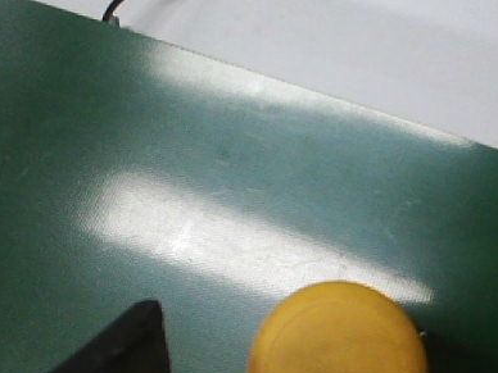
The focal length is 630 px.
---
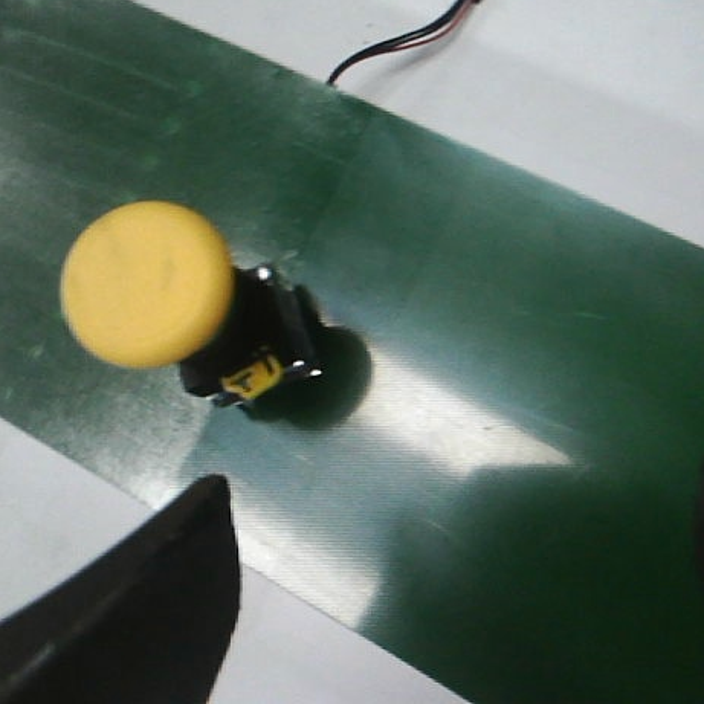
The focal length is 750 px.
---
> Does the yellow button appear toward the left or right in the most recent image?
Left.
